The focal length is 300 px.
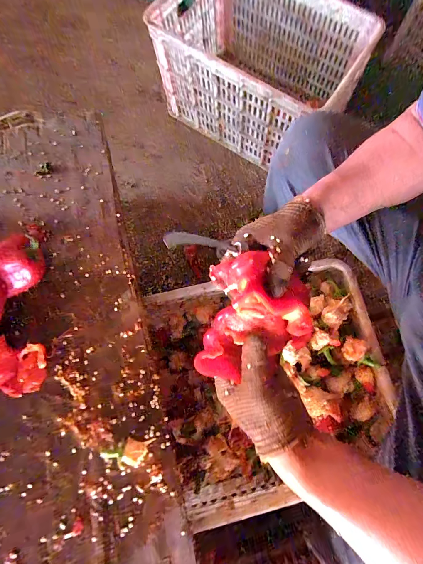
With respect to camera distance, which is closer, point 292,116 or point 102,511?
point 102,511

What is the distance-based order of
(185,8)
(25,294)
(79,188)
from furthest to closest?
1. (185,8)
2. (79,188)
3. (25,294)

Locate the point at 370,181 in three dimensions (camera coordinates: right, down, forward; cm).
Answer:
(20.3, -12.8, 35.3)

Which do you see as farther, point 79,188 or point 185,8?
point 185,8

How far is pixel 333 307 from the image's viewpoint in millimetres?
515

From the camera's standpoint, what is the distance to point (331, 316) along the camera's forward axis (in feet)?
1.675

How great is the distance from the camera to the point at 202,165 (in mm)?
976

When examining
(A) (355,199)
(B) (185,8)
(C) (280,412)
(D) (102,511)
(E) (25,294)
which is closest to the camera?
(C) (280,412)

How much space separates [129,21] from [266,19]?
425 millimetres

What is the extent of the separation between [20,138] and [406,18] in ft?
3.902

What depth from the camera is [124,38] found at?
0.973 meters

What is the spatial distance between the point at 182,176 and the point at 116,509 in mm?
845

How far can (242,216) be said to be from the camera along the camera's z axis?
0.911 m

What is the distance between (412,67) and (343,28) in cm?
28.3

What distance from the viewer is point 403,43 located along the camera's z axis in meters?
0.858

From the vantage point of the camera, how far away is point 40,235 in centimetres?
50.9

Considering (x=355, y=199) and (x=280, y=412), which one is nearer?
(x=280, y=412)

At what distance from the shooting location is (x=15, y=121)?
591 mm

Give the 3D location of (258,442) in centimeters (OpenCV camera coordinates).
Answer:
(4.9, 16.1, 29.9)

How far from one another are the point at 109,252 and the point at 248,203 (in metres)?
0.547

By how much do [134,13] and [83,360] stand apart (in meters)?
1.009

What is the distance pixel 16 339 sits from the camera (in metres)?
0.460

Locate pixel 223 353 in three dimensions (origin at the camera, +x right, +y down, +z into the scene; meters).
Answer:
(0.014, 0.074, 0.308)
